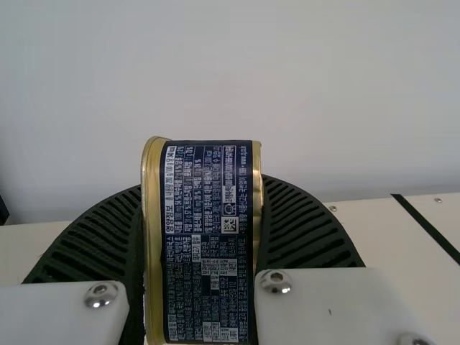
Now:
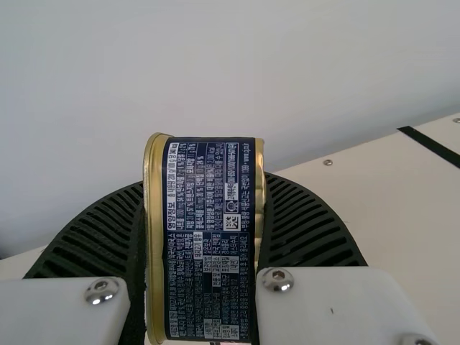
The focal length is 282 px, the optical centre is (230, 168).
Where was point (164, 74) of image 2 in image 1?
[227, 101]
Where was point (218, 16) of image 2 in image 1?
[287, 69]
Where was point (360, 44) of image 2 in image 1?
[382, 120]
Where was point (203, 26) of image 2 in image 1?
[273, 73]
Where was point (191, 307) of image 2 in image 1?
moved
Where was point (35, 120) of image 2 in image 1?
[103, 108]
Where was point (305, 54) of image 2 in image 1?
[340, 117]
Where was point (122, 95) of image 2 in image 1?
[186, 108]
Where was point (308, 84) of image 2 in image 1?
[334, 140]
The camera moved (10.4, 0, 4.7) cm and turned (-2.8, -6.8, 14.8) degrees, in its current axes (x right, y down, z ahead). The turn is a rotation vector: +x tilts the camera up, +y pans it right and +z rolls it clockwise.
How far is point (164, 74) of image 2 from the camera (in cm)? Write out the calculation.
Match in image 1: (227, 101)
Lens distortion: small
With the camera's turn undone = (227, 101) rotated by (2.8, 6.8, -14.8) degrees = (241, 85)
Shift in x = 241 - 164 = 77 px
Pixels from centre = 241 - 230 = 11 px
Depth = (focal length · move right - pixels from centre · move ahead) / shift = (282 · 10.4 - 11 · 4.7) / 77 = (2932.8 - 51.7) / 77 = 2881.1 / 77 = 37.4 cm
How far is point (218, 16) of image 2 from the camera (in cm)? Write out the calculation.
Match in image 1: (287, 69)
Lens distortion: small
With the camera's turn undone = (287, 69) rotated by (2.8, 6.8, -14.8) degrees = (293, 34)
Shift in x = 293 - 218 = 75 px
Pixels from centre = 293 - 230 = 63 px
Depth = (focal length · move right - pixels from centre · move ahead) / shift = (282 · 10.4 - 63 · 4.7) / 75 = (2932.8 - 296.1) / 75 = 2636.7 / 75 = 35.2 cm
